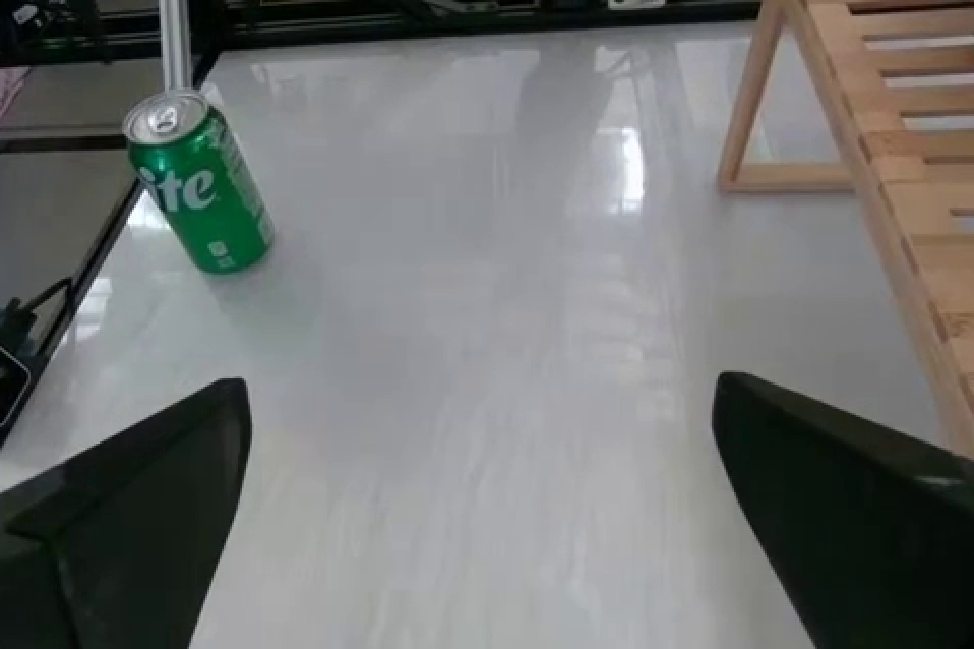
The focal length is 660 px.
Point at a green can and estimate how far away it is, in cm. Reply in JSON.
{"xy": [200, 188], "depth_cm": 42.4}
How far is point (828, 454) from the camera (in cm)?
8.0
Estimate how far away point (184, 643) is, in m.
0.086
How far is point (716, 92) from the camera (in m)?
0.556
